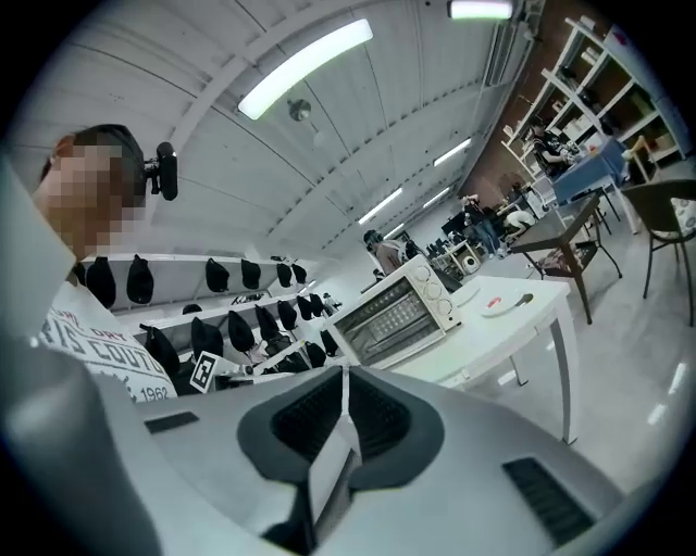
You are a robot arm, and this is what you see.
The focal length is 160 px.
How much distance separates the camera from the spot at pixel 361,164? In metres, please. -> 2.2 meters.
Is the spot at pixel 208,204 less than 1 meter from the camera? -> Nope.
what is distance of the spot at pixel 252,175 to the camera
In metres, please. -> 1.6 meters.
